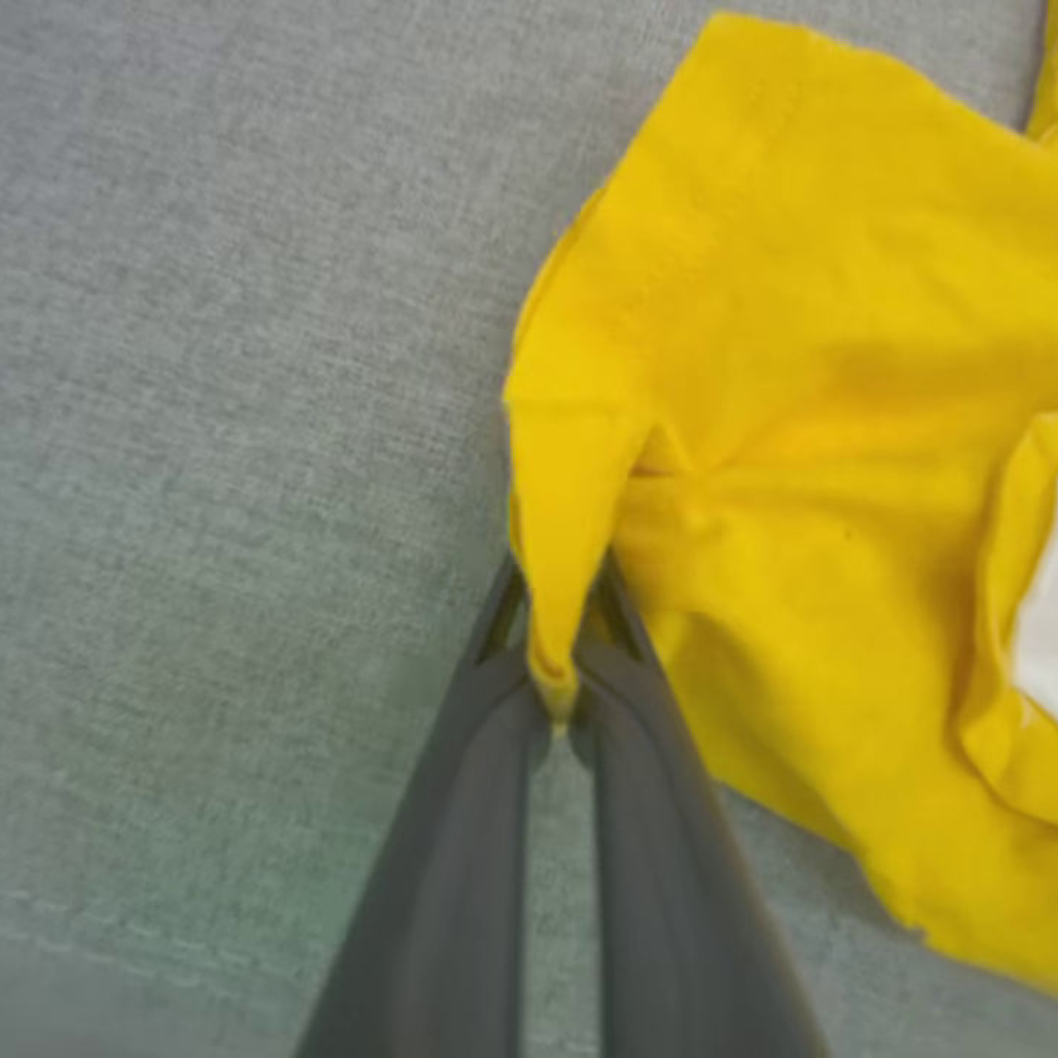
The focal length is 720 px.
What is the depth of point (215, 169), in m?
0.113
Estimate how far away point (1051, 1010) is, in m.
0.108
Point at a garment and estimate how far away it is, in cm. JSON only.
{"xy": [869, 318], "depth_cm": 11.2}
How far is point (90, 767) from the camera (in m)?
0.097
